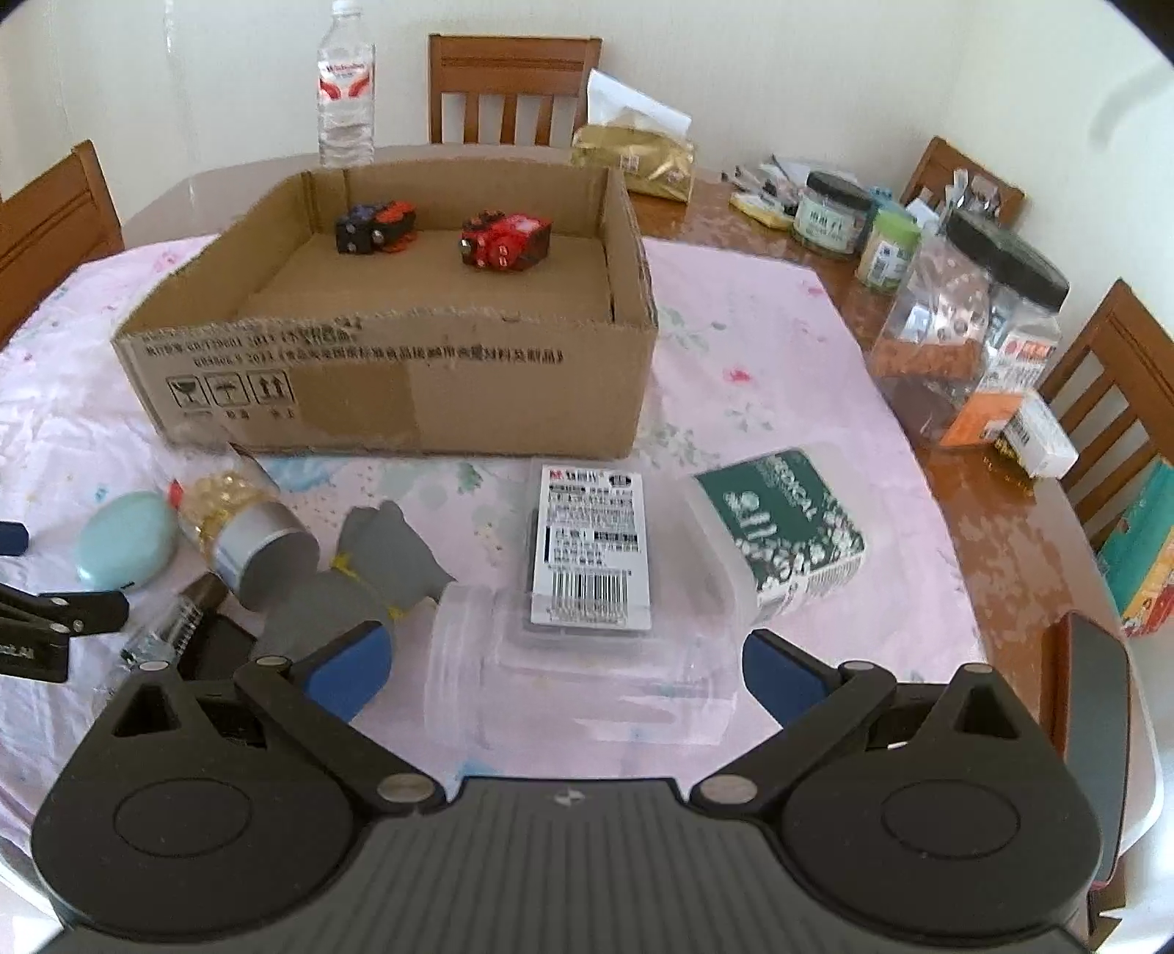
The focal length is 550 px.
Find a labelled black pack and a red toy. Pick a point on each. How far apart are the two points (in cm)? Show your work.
Labelled black pack: at (591, 547), depth ≈ 21.7 cm
Red toy: at (507, 241), depth ≈ 32.2 cm
Offset across the image ≈ 19.2 cm
Depth offset = 32.2 − 21.7 = 10.5 cm
Distance = √(offset across the image² + depth offset²) = √(19.2² + 10.5²) = 21.9 cm
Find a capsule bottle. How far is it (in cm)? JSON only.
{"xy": [243, 529], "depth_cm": 17.0}
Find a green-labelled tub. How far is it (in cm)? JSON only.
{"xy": [785, 529], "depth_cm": 19.2}
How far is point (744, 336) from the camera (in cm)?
34.5
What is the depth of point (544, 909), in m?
0.04
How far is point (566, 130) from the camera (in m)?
1.05
